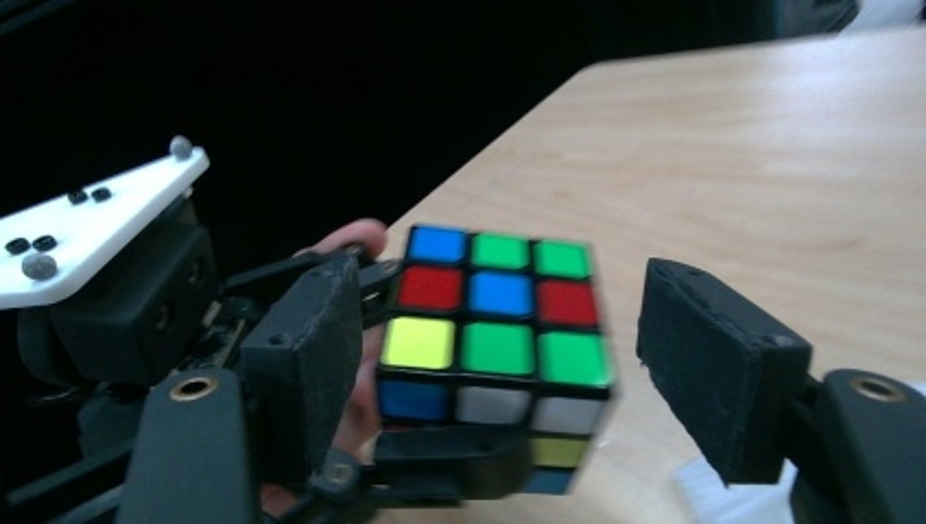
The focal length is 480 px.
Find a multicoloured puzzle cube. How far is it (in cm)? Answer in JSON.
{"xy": [496, 356], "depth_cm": 11.1}
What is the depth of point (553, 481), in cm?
13.2
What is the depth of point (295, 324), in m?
0.07
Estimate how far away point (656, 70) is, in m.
0.51
